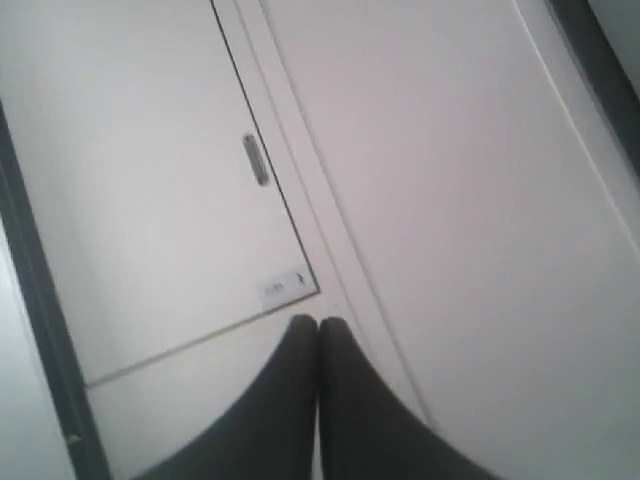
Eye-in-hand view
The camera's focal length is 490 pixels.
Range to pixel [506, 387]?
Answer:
approx. 35.5 in
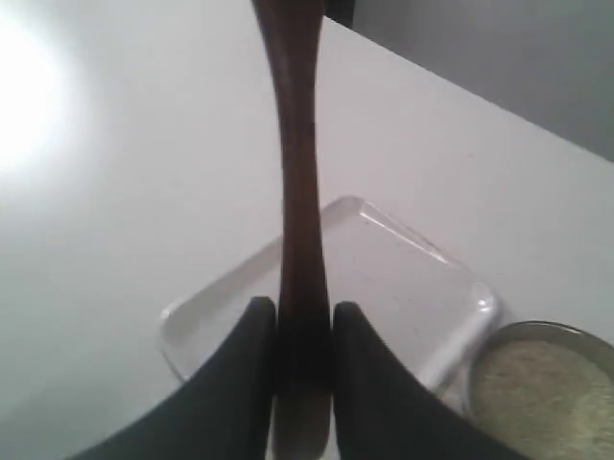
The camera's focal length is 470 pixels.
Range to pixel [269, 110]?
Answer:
approx. 25.9 in
